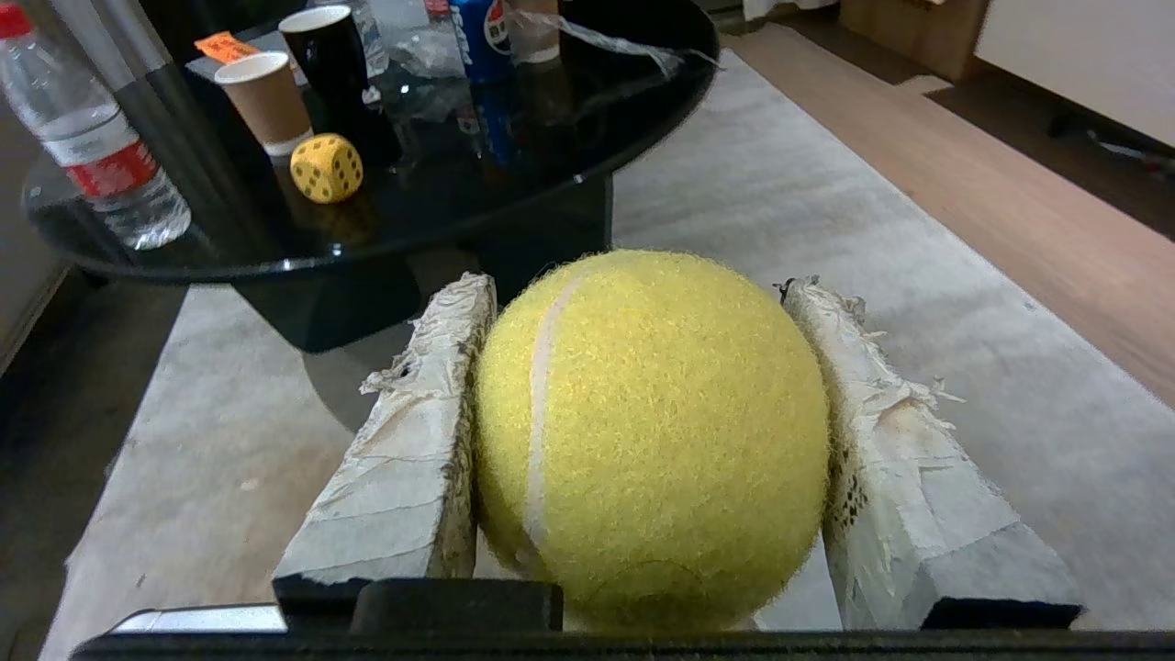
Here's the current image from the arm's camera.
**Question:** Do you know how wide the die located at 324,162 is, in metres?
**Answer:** 0.067 metres

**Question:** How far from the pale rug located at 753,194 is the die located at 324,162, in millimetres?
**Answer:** 921 millimetres

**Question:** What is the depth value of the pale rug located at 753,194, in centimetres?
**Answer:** 125.7 centimetres

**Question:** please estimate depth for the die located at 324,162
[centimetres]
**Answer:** 57.7 centimetres

